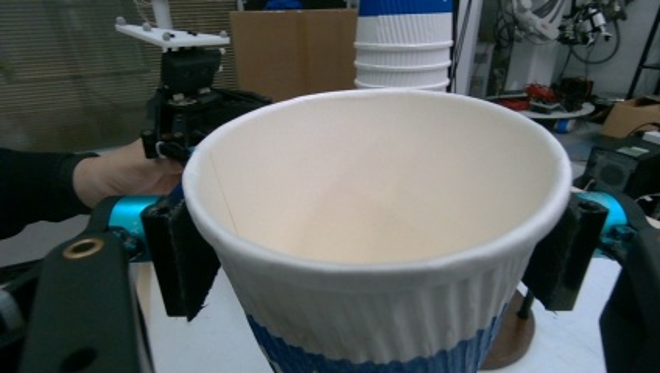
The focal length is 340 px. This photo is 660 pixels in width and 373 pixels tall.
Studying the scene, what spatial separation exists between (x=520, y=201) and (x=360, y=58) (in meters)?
0.22

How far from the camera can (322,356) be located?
64 mm

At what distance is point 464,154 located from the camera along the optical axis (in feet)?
0.33

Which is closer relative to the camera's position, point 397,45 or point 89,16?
point 397,45

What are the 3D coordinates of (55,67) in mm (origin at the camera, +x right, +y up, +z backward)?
(-1681, 725, -2054)

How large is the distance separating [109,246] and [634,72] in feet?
12.06

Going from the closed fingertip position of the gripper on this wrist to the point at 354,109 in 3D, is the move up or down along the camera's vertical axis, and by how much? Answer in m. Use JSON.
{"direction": "up", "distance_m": 0.032}

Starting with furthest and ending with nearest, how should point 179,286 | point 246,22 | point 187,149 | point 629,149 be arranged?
point 246,22
point 629,149
point 187,149
point 179,286

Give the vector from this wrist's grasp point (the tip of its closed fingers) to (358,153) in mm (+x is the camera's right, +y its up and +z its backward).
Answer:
(1, 18, -1)

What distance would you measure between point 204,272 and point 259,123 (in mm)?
44

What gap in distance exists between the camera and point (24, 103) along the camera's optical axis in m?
2.02

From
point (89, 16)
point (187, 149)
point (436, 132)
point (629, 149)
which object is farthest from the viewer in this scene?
point (89, 16)

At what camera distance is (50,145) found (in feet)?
7.18

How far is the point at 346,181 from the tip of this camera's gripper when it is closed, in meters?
0.01

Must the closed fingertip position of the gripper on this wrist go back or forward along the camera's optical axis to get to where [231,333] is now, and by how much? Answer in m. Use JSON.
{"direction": "forward", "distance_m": 0.160}

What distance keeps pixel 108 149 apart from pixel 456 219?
2.82m

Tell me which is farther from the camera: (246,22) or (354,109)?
(246,22)

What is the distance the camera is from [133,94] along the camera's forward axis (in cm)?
228.2

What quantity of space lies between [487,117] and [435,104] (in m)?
0.02

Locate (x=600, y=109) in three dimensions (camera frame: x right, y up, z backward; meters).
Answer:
(2.146, 0.608, -2.667)

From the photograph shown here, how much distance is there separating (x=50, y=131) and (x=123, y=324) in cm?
278.0

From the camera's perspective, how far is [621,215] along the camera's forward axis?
2.88 inches

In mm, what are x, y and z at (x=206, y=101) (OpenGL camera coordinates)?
(-110, 75, -300)

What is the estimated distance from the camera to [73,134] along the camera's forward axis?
88.41 inches

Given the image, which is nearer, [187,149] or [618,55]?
[187,149]

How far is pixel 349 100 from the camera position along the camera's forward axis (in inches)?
4.46

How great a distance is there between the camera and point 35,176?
1.076 feet
